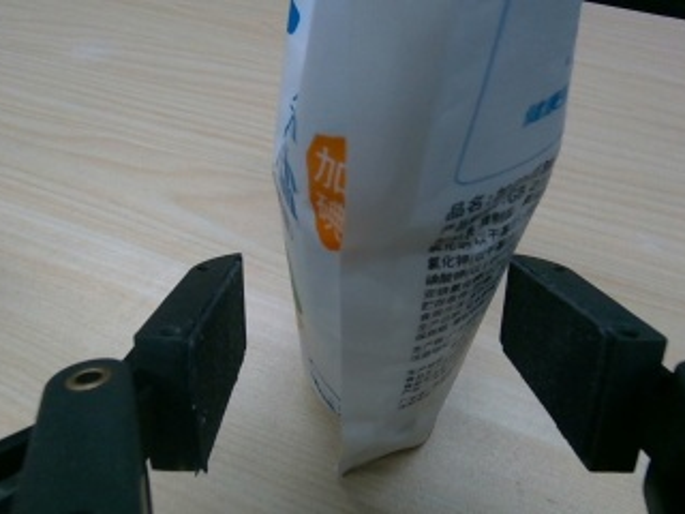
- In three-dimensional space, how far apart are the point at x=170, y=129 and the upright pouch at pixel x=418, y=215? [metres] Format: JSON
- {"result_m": 0.227}
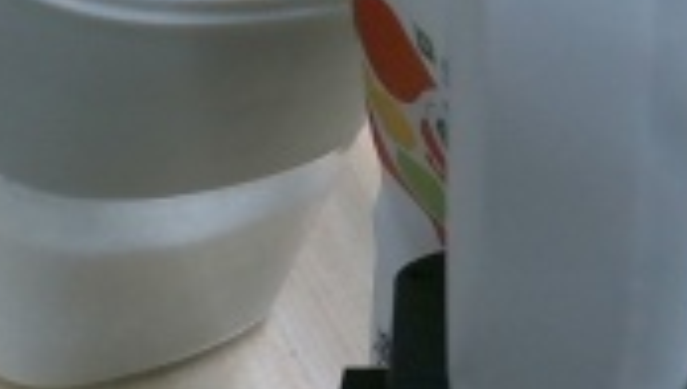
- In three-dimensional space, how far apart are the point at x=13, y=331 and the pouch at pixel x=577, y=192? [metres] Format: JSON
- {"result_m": 0.138}
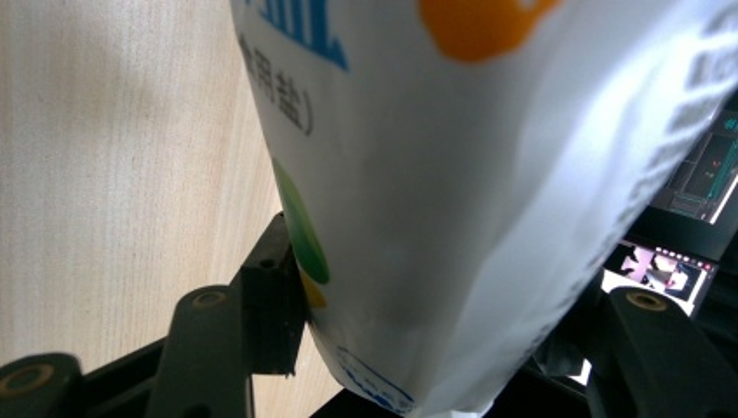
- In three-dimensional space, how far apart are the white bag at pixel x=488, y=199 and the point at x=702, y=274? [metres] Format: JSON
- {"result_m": 1.048}
